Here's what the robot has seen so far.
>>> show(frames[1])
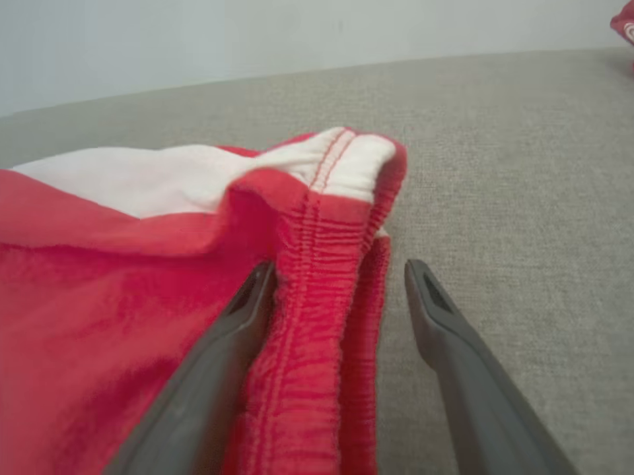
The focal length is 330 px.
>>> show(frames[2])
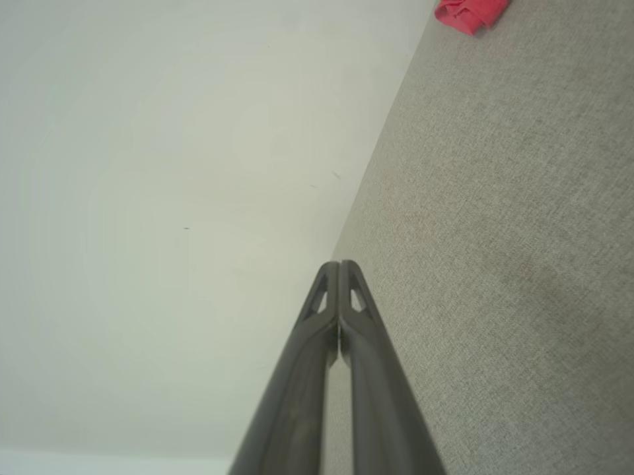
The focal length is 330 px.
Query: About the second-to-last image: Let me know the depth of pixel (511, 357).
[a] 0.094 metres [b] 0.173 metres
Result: a
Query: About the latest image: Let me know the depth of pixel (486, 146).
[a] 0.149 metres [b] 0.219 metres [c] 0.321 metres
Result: b
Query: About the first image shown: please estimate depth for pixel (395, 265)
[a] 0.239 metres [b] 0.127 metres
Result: b
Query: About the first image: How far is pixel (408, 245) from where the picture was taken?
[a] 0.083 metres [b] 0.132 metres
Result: b
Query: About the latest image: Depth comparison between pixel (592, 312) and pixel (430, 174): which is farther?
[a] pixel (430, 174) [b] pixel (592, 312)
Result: a
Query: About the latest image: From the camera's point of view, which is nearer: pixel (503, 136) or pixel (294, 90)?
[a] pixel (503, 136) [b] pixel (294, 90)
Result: a
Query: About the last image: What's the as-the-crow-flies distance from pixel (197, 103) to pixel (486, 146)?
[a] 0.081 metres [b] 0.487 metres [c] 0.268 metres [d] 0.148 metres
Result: b
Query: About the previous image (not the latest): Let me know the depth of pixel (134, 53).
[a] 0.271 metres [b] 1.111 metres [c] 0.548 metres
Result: c
